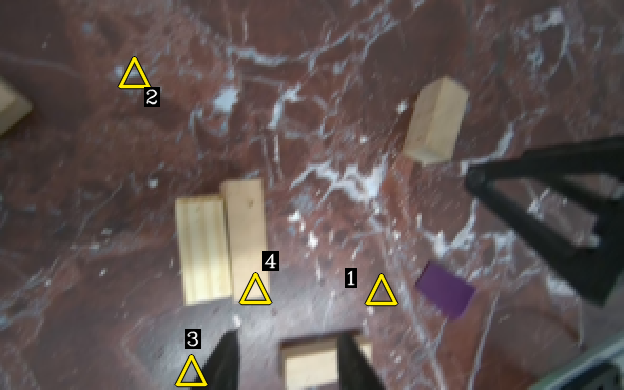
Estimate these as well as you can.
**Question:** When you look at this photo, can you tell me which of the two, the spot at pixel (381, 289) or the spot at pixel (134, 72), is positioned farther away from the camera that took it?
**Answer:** The spot at pixel (381, 289).

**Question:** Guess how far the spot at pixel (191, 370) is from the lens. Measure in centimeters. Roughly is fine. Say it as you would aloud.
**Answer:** Eighteen centimetres.

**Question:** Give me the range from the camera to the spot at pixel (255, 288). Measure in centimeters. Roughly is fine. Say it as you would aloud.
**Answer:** Seventeen centimetres.

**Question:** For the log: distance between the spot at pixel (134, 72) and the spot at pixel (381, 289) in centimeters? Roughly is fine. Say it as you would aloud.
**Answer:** Twenty-five centimetres.

